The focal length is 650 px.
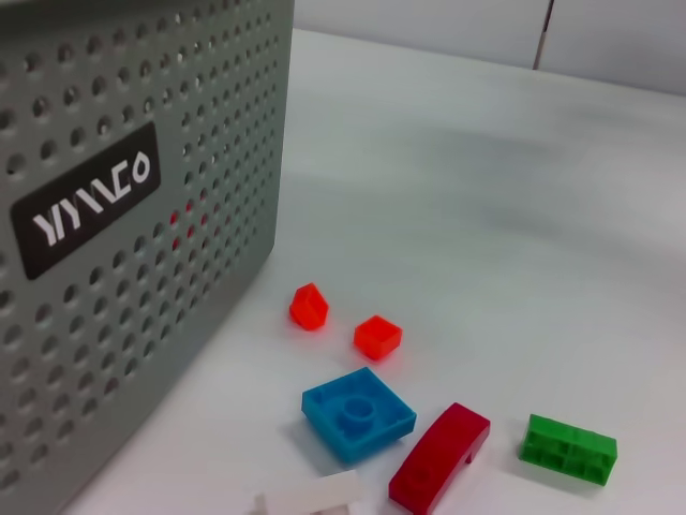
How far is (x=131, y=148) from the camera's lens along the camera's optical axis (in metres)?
0.185

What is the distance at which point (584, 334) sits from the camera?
1.055 ft

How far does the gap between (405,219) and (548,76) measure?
42.9cm

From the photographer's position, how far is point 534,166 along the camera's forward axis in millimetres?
506

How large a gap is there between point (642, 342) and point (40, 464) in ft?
0.884

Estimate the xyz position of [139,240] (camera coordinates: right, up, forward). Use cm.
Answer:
(-6.0, 0.6, 20.1)

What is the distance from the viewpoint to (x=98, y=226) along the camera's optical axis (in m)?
0.179

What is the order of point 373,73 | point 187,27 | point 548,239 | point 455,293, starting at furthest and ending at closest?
point 373,73 → point 548,239 → point 455,293 → point 187,27

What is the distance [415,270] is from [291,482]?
6.27 inches

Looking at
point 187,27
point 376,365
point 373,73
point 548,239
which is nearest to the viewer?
point 187,27

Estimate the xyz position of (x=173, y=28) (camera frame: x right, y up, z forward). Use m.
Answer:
(-0.047, 0.068, 0.191)

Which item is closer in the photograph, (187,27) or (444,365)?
(187,27)

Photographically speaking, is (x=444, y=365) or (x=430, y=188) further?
(x=430, y=188)

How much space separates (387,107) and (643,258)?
28.2 cm

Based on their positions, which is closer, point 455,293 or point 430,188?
point 455,293

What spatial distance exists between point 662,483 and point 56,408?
0.213 m

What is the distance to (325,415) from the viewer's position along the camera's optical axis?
24.2cm

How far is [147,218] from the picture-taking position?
0.202 metres

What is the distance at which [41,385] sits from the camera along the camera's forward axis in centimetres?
17.4

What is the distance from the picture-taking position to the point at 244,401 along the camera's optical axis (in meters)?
0.261

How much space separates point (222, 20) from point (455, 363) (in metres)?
0.173

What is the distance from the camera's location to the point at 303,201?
0.420 metres

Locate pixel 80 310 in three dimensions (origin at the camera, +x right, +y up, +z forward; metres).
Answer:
(-0.070, -0.013, 0.181)
